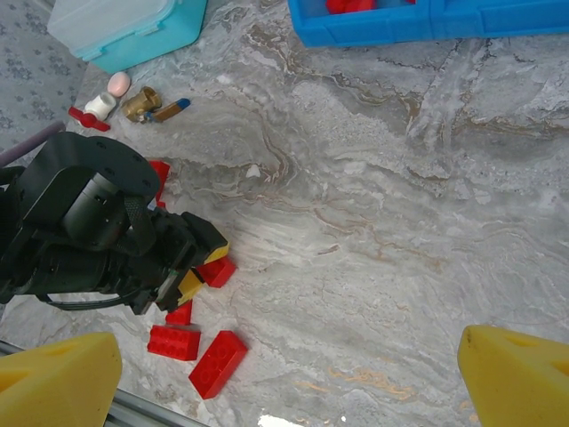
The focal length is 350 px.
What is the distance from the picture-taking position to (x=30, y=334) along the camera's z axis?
0.582 meters

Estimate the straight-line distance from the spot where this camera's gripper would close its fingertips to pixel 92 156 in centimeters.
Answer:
19.4

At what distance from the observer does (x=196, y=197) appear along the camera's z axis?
0.477 meters

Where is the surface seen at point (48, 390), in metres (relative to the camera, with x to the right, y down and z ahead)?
(-0.047, 0.035, 0.067)

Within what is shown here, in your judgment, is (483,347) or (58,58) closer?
(483,347)

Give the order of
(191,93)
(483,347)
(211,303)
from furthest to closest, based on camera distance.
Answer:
(191,93)
(211,303)
(483,347)

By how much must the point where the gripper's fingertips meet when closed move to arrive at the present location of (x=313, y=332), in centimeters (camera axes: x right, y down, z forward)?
(2.6, 8.1, 24.7)

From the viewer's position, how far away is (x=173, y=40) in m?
0.583

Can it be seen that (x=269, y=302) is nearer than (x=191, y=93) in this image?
Yes

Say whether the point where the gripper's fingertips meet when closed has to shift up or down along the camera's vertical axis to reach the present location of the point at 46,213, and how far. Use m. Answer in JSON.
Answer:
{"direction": "up", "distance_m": 0.035}

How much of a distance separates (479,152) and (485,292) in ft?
0.408

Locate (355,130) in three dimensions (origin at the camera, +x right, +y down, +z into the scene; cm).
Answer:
(7.7, -9.2, 38.4)

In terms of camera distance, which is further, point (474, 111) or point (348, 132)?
point (348, 132)

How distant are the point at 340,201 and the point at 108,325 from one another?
0.378 m

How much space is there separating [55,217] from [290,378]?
0.249 metres

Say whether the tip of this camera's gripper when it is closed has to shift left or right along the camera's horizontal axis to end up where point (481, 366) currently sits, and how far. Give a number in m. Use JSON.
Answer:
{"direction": "right", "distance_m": 0.047}

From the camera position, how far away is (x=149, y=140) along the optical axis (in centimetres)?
57.1

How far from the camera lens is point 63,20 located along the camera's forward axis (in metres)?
0.589

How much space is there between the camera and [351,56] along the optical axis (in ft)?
1.364

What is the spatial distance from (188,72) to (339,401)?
0.528 m

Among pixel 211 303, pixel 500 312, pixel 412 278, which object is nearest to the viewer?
pixel 500 312

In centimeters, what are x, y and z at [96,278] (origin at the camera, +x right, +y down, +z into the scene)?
(-14.7, 5.0, 26.8)

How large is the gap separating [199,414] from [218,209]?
23.7 cm

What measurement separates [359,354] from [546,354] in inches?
10.25

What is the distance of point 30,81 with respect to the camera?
2.400 feet

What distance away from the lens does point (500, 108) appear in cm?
31.4

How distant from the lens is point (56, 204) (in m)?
0.215
